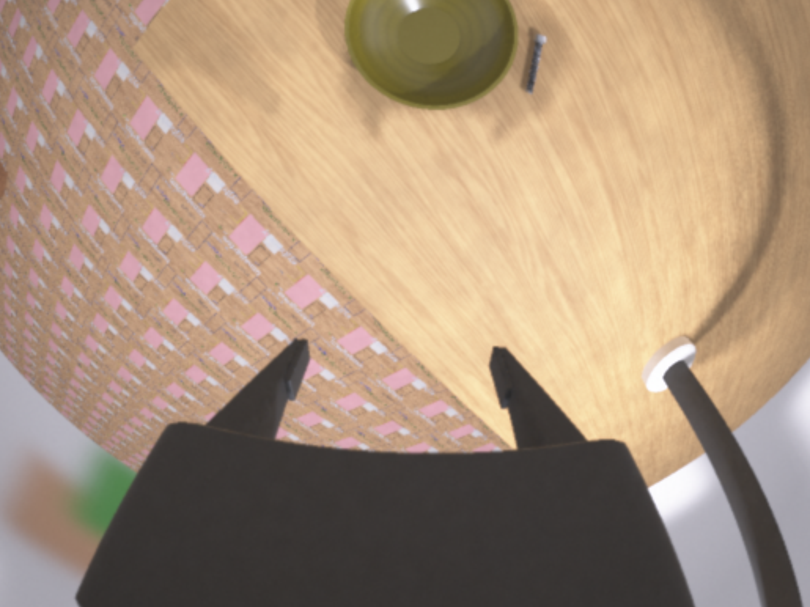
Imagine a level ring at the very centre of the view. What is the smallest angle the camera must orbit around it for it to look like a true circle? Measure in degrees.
About 36 degrees

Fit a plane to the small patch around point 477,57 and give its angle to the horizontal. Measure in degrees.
About 35 degrees

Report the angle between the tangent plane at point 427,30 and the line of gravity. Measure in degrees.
About 90 degrees

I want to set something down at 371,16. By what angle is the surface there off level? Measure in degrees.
About 40 degrees

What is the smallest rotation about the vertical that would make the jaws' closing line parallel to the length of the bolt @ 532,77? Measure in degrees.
About 82 degrees

